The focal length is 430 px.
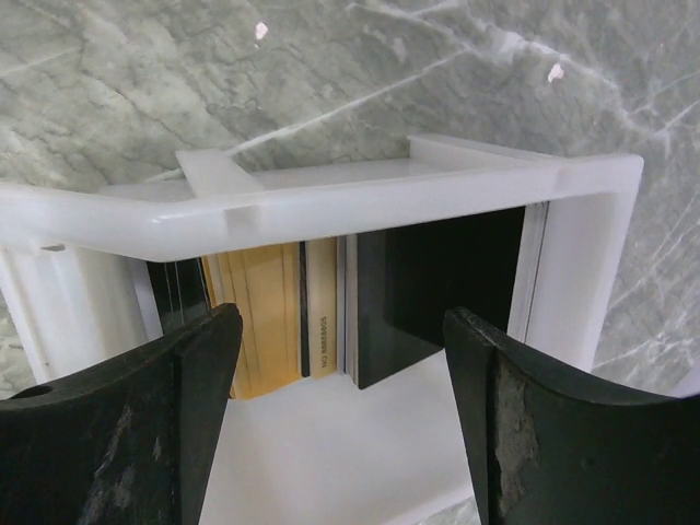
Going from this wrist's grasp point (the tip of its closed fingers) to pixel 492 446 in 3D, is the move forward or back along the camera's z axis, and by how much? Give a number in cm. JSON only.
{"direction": "back", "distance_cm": 5.2}

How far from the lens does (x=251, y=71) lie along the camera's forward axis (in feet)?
0.48

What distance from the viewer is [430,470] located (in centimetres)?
15.2

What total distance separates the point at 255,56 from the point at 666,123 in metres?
0.24

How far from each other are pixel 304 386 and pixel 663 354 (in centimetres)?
32.9

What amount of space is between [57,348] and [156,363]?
4.6 cm

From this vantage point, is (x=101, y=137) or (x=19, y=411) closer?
(x=19, y=411)

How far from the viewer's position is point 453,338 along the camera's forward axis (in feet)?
0.44

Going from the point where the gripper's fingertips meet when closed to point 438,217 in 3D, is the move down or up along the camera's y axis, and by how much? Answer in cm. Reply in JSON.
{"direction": "up", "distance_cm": 2.7}

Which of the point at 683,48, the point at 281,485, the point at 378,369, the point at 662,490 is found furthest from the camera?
the point at 683,48

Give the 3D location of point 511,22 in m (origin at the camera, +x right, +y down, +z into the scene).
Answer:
(0.066, -0.102, 0.184)

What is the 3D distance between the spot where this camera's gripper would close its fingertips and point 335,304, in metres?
0.03

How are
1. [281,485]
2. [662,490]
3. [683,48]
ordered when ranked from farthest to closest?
[683,48] > [281,485] > [662,490]

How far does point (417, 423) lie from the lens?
170 mm

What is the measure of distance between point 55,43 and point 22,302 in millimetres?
75

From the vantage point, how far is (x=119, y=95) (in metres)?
0.13

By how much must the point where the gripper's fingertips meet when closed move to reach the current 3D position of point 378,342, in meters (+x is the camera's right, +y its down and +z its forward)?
(0.012, 0.018, 0.032)

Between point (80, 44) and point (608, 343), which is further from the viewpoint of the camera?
point (608, 343)

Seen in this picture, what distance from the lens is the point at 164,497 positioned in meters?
0.09

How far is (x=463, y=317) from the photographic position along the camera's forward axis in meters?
0.12

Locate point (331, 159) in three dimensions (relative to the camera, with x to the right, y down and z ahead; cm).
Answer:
(-1.0, -4.0, 17.2)

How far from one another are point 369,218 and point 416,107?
10.0cm

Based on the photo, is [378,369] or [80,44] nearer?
[80,44]

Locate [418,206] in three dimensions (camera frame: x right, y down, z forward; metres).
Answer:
(0.014, -0.013, 0.102)

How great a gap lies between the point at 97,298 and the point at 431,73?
5.75 inches

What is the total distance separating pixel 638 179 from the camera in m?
0.13

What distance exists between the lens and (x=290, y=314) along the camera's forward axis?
172mm
